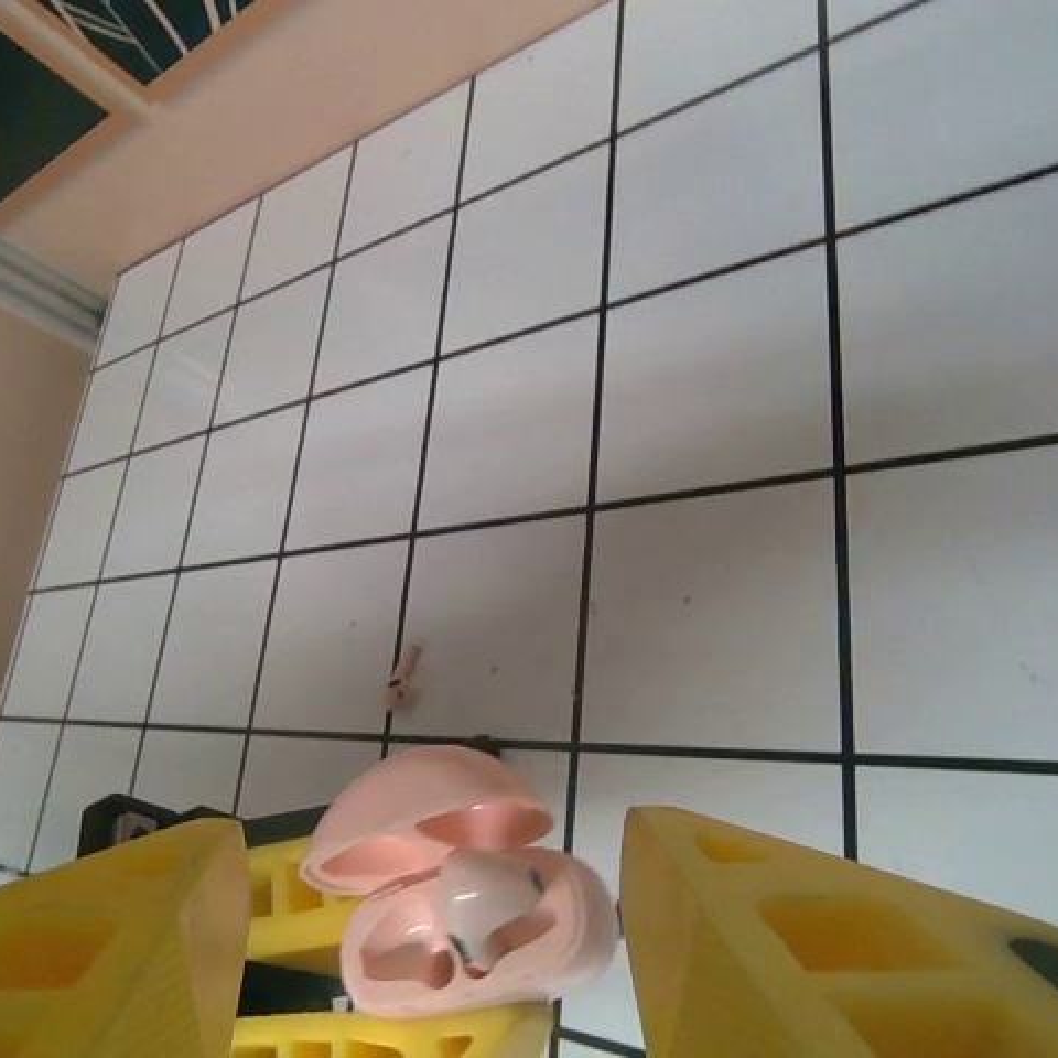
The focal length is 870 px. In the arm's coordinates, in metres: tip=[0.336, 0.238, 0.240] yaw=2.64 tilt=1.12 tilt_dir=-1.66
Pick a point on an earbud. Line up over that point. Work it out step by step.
Earbud: at (492, 891)
Spot straight below the gripper: (938, 949)
Error right in the image ≈ -0.023 m
Error up in the image ≈ 0.002 m
Image right, in the arm's axes = (cos(yaw), sin(yaw)) = (cos(2.64), sin(2.64)) = (-0.877, 0.481)
Image up, in the arm's axes = (-sin(yaw), cos(yaw)) = (-0.481, -0.877)
Move = error right × image right + error up × image up = -0.023 × (-0.877, 0.481) + 0.002 × (-0.481, -0.877) = (0.019, -0.013) m
New position = tip + move = (0.336, 0.238) + (0.019, -0.013) = (0.355, 0.225) m
Length of the move = √(0.019² + (-0.013)²) = 0.023 m
Already lined up (within 0.02 m)? 0.023 ≥ 0.02, so no
